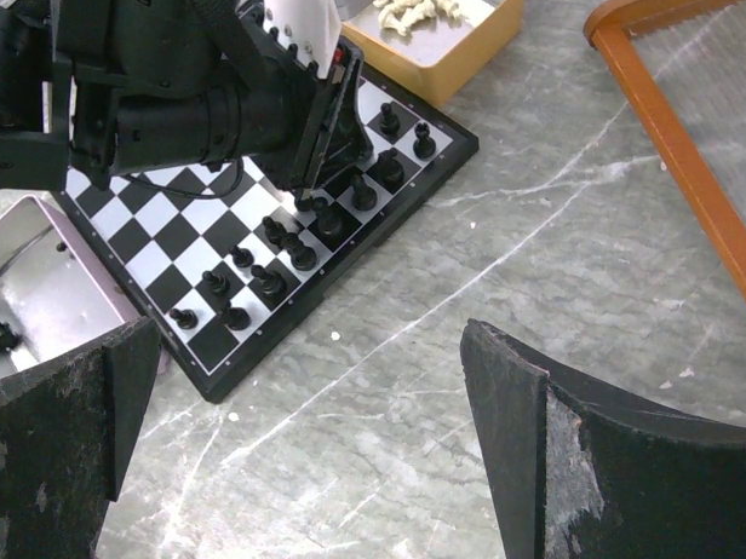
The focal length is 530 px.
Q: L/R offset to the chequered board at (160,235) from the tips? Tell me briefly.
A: Maybe 13.6 cm left.
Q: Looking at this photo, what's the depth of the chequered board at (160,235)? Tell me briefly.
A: Approximately 43.8 cm.
